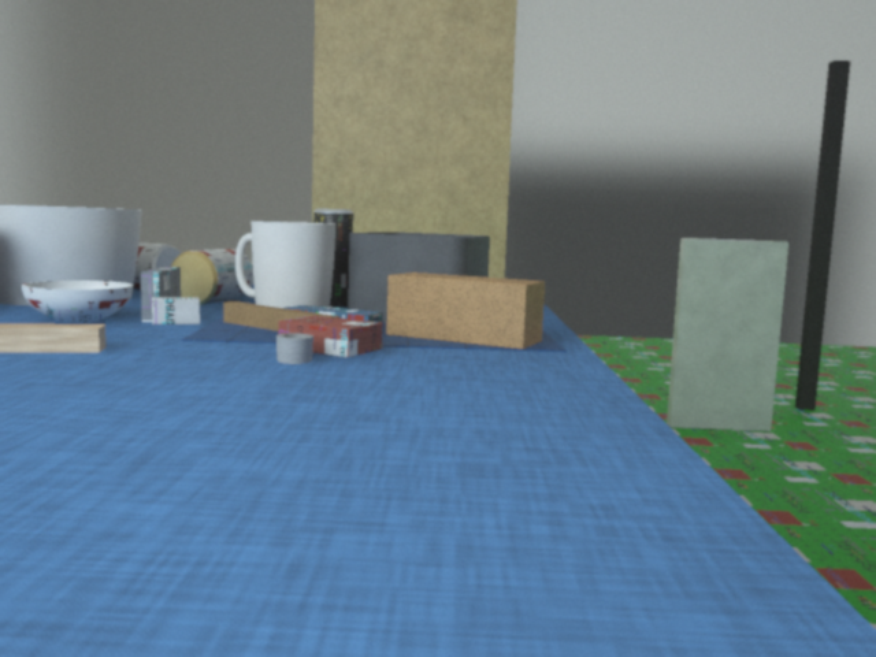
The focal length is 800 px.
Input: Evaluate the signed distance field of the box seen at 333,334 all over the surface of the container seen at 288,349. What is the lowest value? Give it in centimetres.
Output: 1.9 cm
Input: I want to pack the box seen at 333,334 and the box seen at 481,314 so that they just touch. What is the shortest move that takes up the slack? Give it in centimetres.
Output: 8.6 cm
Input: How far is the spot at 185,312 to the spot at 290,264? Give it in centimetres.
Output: 12.9 cm
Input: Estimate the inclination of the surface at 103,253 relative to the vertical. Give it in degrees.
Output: 8°
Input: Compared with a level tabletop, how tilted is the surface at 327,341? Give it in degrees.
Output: 90°
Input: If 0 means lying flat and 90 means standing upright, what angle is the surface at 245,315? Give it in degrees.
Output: 90°
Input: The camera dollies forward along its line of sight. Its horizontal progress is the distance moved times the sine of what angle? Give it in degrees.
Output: 82°
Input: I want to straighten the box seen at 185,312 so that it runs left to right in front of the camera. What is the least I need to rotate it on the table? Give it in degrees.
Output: 21°
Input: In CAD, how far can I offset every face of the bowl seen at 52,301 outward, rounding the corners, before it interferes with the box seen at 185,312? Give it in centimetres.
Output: 2.9 cm
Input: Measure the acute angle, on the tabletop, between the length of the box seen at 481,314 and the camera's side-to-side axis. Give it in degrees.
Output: 25°
